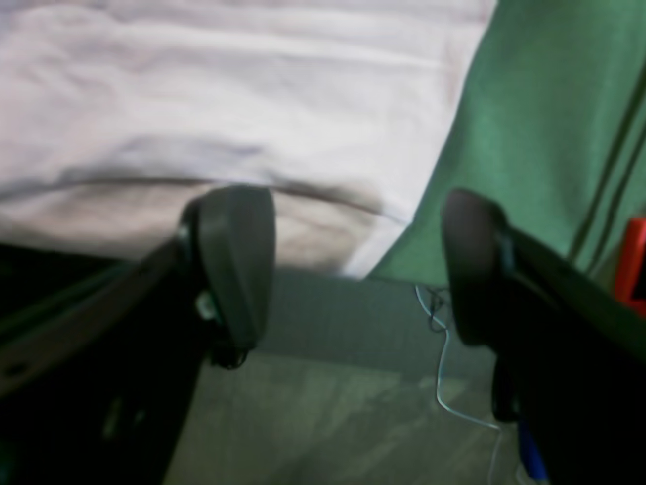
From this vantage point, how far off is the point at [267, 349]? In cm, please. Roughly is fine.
99 centimeters.
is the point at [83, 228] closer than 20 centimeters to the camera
Yes.
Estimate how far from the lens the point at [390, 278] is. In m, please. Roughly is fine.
0.15 meters.
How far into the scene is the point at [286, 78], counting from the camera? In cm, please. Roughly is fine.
13 centimeters.
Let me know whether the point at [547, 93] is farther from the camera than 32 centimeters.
No.
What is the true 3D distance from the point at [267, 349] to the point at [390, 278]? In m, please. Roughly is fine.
0.90 meters.
